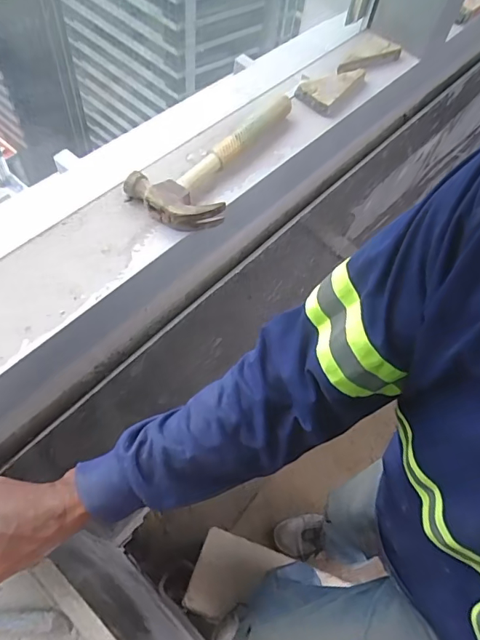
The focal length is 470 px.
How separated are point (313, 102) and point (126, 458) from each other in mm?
554

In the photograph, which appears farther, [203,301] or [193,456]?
[203,301]

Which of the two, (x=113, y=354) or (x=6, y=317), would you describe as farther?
(x=113, y=354)

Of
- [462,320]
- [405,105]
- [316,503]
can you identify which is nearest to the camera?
[462,320]

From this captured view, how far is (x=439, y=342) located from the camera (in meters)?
0.304

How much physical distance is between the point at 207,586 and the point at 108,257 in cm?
93.9

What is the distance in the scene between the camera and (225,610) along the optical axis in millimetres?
1114

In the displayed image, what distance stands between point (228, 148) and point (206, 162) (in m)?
0.039

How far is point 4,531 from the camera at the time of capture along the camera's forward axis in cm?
37.8

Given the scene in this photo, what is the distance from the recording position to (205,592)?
3.686ft

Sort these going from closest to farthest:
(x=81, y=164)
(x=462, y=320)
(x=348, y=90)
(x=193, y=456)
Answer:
(x=462, y=320) → (x=193, y=456) → (x=348, y=90) → (x=81, y=164)

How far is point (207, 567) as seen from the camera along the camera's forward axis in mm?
1152

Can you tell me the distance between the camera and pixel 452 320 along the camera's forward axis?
0.933ft

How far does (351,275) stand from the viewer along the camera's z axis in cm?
36.4

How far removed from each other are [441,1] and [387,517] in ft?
2.473

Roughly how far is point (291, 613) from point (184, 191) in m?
0.605

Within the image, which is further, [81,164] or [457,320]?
[81,164]

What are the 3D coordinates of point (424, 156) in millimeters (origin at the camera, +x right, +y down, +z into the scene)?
(410, -365, 1036)

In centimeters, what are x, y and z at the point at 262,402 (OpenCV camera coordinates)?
(2.1, 7.6, 42.8)

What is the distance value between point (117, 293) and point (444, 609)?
0.472 metres

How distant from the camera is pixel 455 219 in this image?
0.895 feet

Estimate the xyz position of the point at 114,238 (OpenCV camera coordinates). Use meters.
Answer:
(-0.145, -0.094, 0.540)

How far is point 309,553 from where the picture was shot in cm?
125.9
